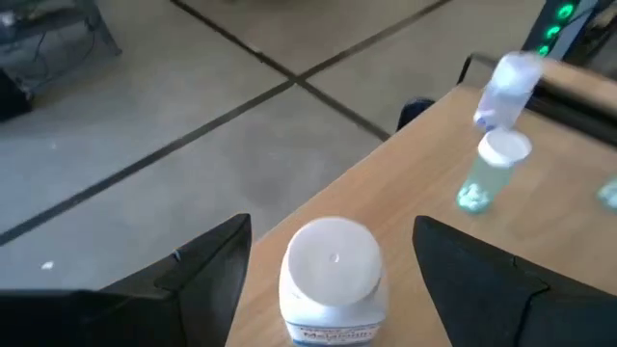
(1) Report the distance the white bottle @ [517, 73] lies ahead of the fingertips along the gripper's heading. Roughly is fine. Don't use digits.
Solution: fifteen centimetres
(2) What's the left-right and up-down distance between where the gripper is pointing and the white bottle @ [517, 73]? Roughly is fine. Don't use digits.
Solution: fifteen centimetres right; five centimetres up
